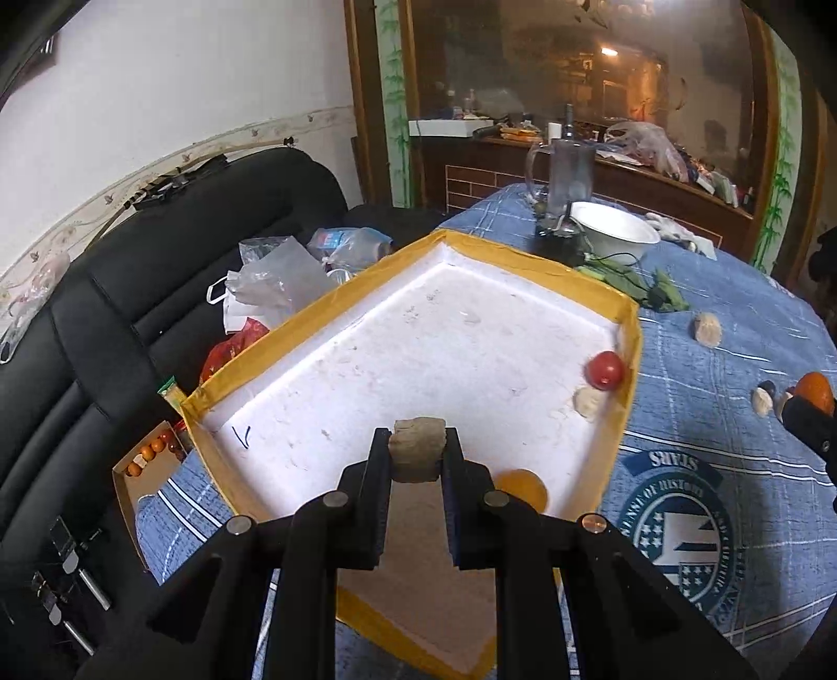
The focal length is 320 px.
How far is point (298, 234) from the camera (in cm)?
94.8
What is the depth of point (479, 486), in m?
0.083
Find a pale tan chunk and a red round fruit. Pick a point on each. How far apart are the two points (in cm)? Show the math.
Pale tan chunk: pixel (417, 455), depth ~ 10.4 cm
Red round fruit: pixel (606, 369), depth ~ 21.6 cm
Offset across the image ~ 14.6 cm
Depth offset = 21.6 - 10.4 = 11.2 cm
Distance = sqrt(offset across the image**2 + depth offset**2) = sqrt(14.6**2 + 11.2**2) = 18.4 cm
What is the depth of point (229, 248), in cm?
77.3
